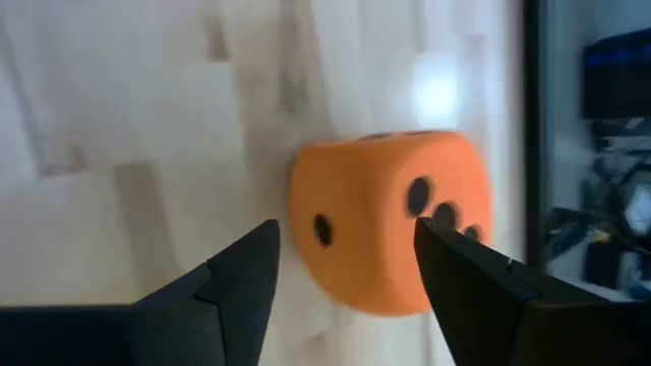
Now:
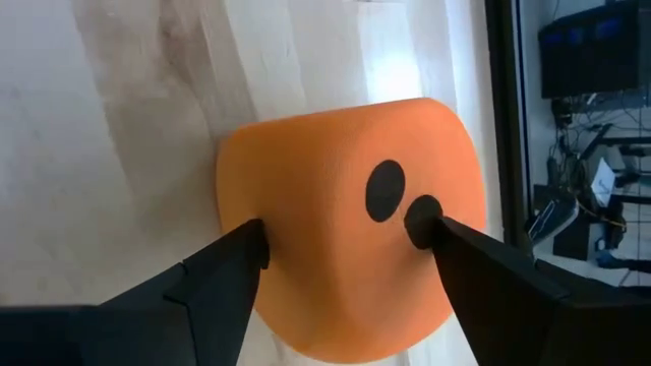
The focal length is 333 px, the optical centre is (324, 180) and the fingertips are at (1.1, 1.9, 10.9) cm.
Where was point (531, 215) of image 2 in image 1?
[547, 234]
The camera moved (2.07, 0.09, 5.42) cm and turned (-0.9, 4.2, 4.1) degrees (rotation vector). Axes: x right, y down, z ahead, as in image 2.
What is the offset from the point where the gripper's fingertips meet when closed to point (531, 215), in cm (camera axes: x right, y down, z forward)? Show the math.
In image 1: (547, 234)
Lens distortion: small, but the shift is too small to rely on once the turn is undone
Depth ≈ 29.1 cm
Right of the camera ≈ 18.3 cm
Down from the camera ≈ 3.0 cm
From the fingertips = (right, down, depth) − fingertips = (18.3, 3.0, 29.1) − (1.1, 1.9, 10.9) = (17.2, 1.1, 18.2) cm
Between the fingers? no
